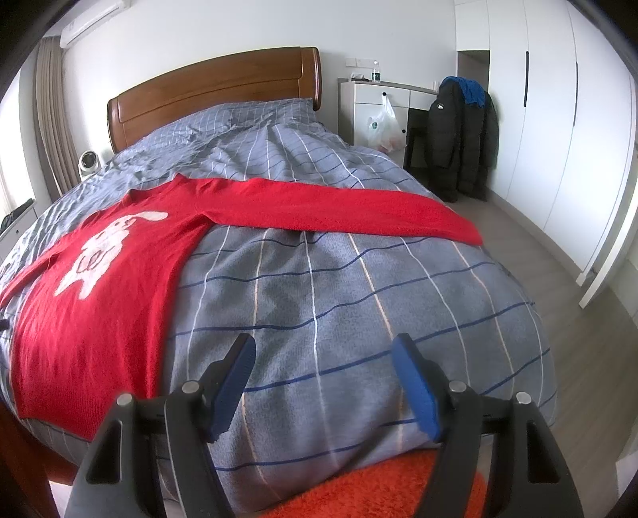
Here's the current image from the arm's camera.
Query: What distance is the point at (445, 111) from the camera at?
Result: ~1220 millimeters.
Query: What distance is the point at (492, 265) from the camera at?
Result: ~201 millimeters.
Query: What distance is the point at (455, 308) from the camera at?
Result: ~164 millimeters.
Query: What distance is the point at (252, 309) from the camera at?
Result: ~186 millimeters.
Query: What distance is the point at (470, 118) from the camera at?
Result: ~1210 millimeters.
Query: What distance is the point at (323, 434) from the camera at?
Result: ~123 millimeters.
